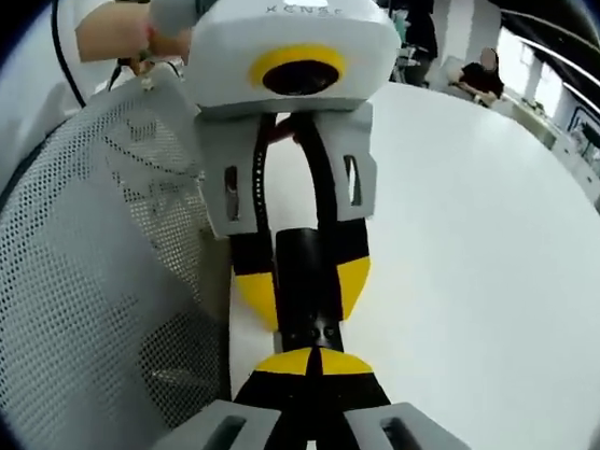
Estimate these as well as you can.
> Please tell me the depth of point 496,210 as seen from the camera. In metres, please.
0.219m.
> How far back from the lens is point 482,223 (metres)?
0.204m.
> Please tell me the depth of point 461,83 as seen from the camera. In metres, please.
1.294m.
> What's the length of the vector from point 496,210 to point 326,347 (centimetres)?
27.9cm.
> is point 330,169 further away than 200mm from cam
No.
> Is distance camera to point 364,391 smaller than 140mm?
Yes.
